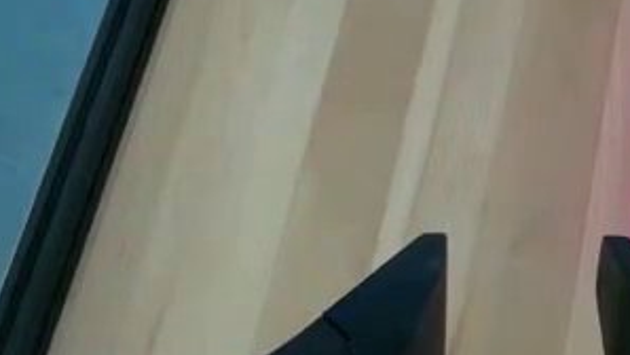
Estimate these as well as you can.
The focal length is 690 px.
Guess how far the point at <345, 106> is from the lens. About 14.0 in.
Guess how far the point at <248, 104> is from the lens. About 14.6 in.
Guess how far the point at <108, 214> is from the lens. About 14.9 in.
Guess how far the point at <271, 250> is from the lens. About 13.7 in.
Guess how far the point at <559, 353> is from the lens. About 11.6 in.
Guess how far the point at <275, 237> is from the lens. About 13.7 in.
